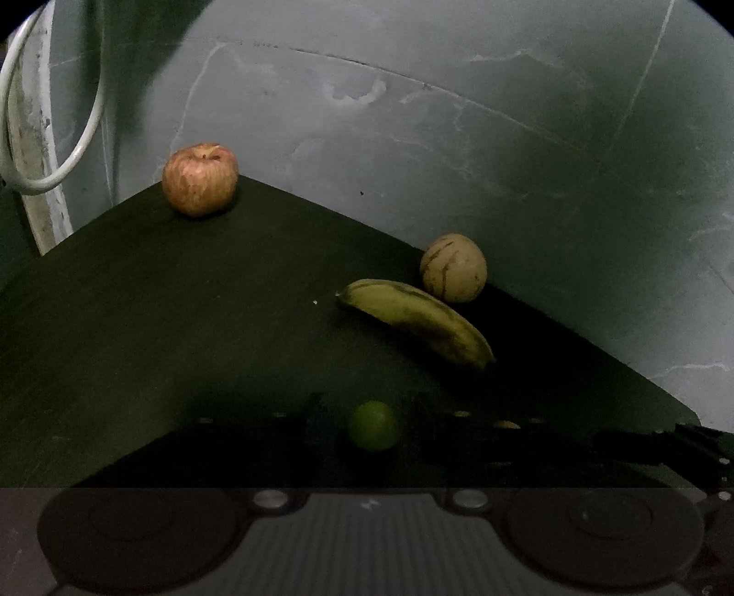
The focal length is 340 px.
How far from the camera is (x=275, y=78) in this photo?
244 mm

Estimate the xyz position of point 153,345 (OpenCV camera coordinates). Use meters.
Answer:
(-0.128, 0.016, 0.169)

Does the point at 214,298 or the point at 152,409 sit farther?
the point at 214,298

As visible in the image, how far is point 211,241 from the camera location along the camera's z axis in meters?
0.240

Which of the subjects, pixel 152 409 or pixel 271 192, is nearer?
pixel 152 409

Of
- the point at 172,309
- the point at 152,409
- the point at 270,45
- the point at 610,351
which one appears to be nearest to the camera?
the point at 152,409

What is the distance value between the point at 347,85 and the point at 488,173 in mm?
137

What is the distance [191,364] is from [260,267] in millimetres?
93

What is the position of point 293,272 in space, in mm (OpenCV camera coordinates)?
(-57, -33, 241)

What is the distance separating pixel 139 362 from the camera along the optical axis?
15.9cm

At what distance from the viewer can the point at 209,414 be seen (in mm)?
155

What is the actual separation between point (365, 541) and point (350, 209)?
0.974 ft

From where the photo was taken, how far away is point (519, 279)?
0.956ft

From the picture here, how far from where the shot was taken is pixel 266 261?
0.792 feet

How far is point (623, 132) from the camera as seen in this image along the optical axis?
0.175 meters

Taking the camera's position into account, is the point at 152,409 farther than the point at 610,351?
No

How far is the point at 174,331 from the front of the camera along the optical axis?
0.180 m

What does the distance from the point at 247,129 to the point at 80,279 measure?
21.2 cm

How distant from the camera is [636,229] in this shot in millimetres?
216

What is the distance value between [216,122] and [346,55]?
16.4 centimetres

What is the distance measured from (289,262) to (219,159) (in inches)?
4.10

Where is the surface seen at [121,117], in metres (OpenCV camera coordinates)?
(-0.353, -0.282, 0.316)

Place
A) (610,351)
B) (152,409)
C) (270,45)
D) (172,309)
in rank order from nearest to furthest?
(152,409) → (172,309) → (270,45) → (610,351)
